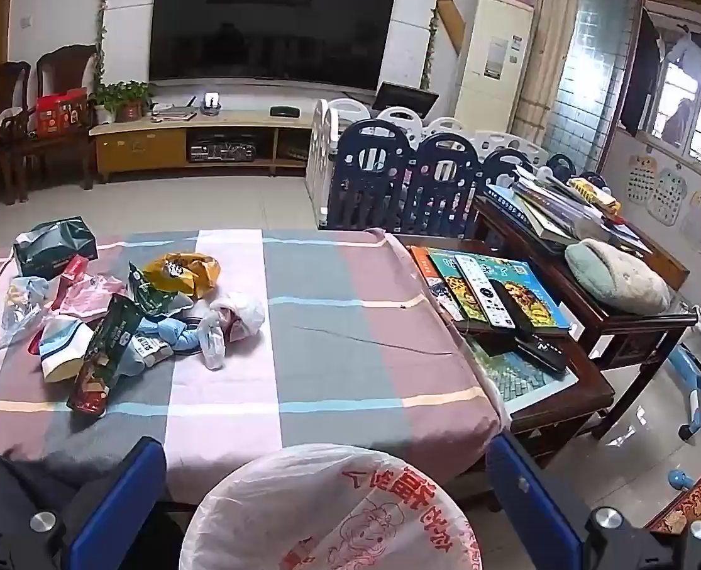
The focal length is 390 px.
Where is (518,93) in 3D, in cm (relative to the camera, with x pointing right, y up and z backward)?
(131.1, 151.9, -255.7)

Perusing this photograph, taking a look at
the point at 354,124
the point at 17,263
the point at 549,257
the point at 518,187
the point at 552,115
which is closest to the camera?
the point at 17,263

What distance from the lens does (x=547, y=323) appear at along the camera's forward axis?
0.655 m

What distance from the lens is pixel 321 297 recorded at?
63.5cm

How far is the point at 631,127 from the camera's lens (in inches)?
103.49

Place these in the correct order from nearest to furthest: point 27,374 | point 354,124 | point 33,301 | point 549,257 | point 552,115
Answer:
point 27,374
point 33,301
point 549,257
point 354,124
point 552,115

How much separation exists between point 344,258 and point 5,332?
0.634 m

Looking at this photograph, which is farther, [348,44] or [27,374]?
[348,44]

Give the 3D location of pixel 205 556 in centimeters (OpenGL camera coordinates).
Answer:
(-13.2, -24.7, -27.3)

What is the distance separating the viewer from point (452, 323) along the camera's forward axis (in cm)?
60.7

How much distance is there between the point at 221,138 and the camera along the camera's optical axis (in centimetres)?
232.5

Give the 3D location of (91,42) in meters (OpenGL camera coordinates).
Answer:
(-1.822, 1.857, -1.936)

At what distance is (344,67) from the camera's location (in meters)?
2.580

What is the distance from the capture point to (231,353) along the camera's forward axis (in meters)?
0.493

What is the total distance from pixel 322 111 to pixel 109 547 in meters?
2.234

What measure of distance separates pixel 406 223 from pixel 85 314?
170.9 cm

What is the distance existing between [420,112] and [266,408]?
9.446 ft

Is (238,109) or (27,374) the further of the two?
(238,109)

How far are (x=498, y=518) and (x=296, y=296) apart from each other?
29.32 inches

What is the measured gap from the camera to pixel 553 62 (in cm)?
234.8

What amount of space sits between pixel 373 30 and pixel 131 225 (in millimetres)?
2173

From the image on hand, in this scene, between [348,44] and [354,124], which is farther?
[348,44]

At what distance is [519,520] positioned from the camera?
0.286 ft
